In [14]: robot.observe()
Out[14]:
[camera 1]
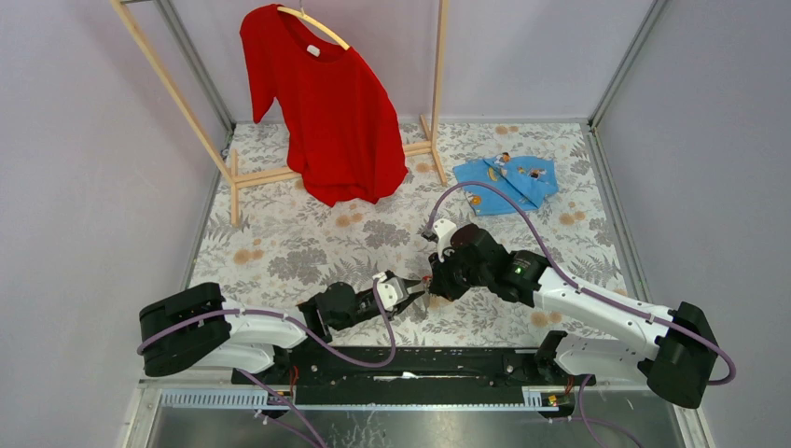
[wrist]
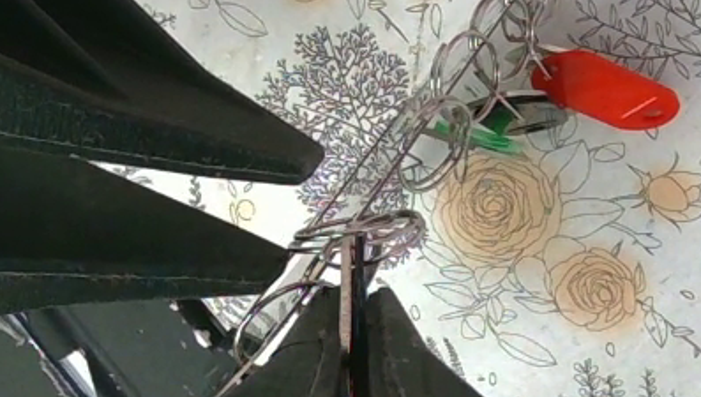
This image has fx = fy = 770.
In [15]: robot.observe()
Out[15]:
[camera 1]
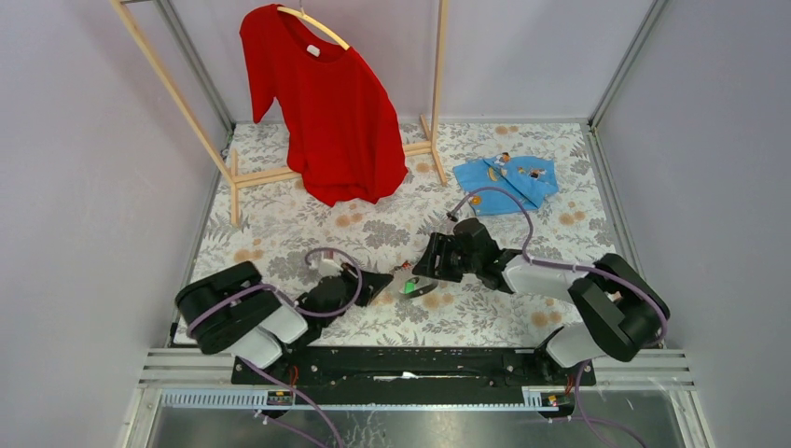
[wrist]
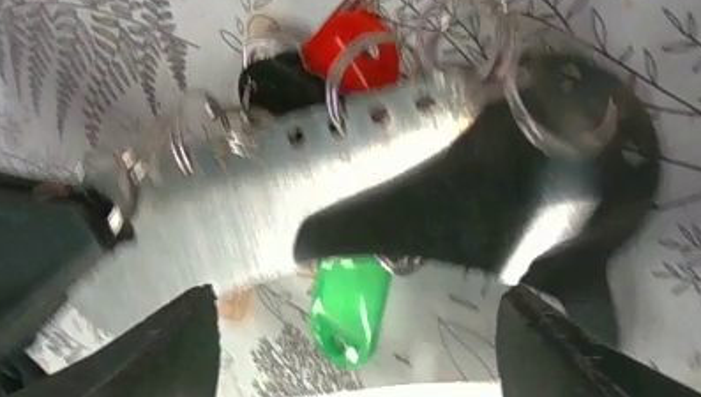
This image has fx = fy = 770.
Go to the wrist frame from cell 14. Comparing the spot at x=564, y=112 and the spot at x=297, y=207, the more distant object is the spot at x=297, y=207.
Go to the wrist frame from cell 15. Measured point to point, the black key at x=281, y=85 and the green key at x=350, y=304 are 0.060 m apart.
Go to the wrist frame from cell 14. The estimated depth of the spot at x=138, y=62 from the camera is 0.139 m.
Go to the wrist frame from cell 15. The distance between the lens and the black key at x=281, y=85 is 0.180 m.
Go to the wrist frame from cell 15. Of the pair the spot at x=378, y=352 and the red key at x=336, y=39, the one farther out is the spot at x=378, y=352.
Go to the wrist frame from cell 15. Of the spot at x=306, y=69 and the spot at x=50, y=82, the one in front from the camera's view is the spot at x=306, y=69.
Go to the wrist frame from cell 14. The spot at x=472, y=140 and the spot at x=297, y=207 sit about 0.067 m from each other.
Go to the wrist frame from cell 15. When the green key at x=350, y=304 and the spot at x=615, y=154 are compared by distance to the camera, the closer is the spot at x=615, y=154.
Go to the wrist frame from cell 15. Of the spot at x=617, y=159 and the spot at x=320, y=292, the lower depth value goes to the spot at x=617, y=159.
